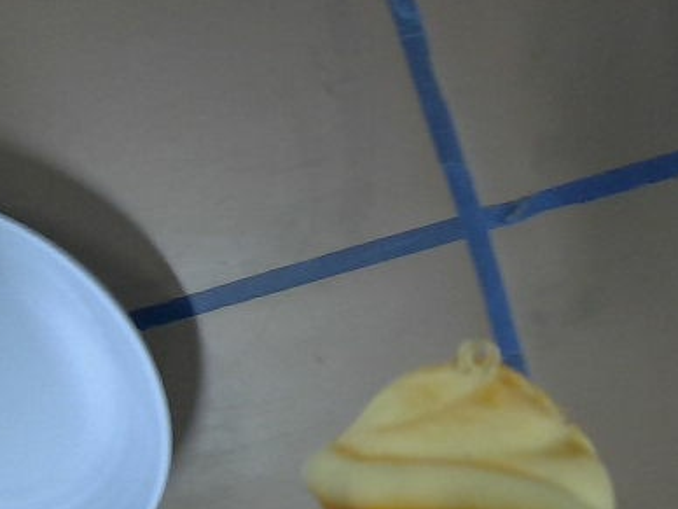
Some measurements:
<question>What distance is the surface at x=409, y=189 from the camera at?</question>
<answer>around 325 mm</answer>
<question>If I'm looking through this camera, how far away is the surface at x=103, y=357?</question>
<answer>around 357 mm</answer>
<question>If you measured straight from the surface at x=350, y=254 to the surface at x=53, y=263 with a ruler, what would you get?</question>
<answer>around 121 mm</answer>
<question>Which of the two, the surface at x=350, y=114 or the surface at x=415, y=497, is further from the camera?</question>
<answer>the surface at x=350, y=114</answer>
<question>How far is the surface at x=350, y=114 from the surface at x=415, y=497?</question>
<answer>around 221 mm</answer>
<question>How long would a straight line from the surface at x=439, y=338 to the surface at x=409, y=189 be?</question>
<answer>around 68 mm</answer>
